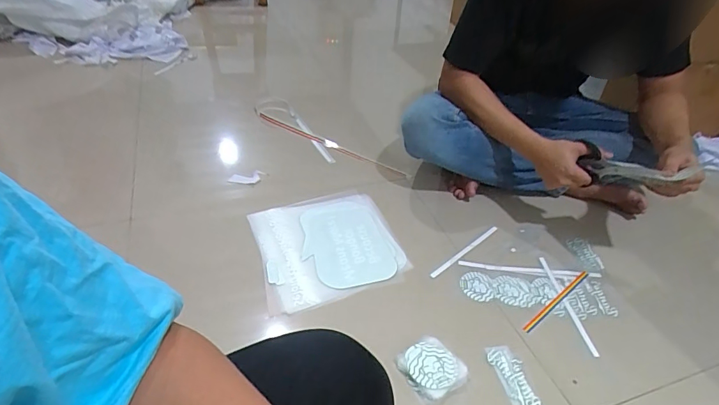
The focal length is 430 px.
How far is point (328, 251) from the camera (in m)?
0.831
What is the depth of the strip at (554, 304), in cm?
78.8
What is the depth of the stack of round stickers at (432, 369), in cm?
65.1
